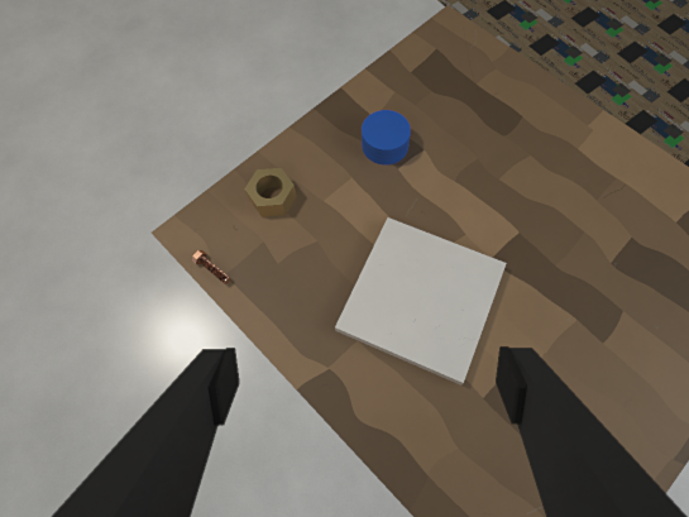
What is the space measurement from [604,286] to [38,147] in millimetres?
458

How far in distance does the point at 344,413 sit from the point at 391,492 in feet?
0.18

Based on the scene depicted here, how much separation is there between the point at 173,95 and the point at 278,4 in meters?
0.14

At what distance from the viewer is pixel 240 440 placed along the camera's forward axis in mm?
322

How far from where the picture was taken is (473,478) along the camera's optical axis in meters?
0.30

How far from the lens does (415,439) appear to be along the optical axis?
316 mm

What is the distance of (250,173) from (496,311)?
0.713ft

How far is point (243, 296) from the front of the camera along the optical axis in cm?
36.0

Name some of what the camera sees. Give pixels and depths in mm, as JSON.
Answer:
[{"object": "nut", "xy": [268, 182], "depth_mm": 389}, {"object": "tile", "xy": [422, 300], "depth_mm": 344}, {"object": "bolt", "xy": [210, 266], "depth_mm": 363}, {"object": "cylinder", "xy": [386, 137], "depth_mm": 386}]

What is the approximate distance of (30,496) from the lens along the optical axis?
1.033 feet

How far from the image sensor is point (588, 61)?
1332 mm

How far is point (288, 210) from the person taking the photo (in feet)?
1.27

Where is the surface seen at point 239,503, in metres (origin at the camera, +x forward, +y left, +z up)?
(0.307, 0.064, -0.150)

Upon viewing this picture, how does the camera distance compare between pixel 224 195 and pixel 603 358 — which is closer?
pixel 603 358

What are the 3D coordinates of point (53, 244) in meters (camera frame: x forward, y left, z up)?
(0.384, 0.218, 0.010)

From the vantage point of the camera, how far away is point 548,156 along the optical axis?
1.301 feet
